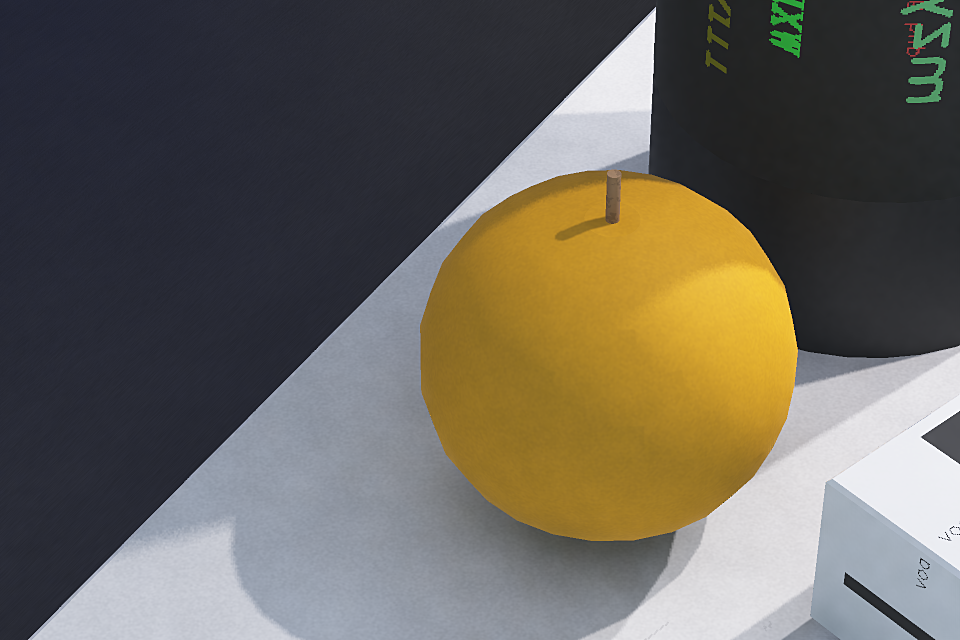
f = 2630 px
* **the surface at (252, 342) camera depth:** 149.0 cm
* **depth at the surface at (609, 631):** 47.6 cm
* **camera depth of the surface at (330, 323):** 150.3 cm
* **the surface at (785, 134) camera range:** 50.2 cm
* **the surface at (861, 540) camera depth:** 45.4 cm
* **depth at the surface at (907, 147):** 49.7 cm
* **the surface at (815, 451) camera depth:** 51.1 cm
